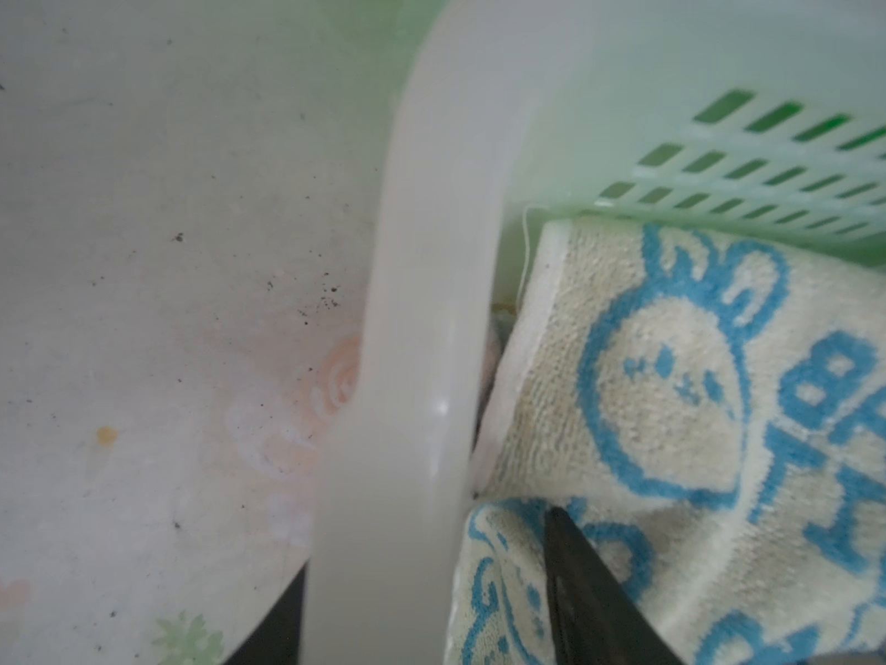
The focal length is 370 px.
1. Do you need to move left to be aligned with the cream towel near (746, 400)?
No.
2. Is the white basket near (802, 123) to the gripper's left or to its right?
right
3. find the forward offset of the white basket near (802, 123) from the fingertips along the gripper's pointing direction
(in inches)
0.5
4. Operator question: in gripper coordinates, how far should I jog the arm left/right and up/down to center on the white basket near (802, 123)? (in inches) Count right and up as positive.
(2.5, 3.4)
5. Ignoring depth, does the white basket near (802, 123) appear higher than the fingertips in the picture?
Yes.
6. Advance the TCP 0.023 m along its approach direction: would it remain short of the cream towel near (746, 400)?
No.
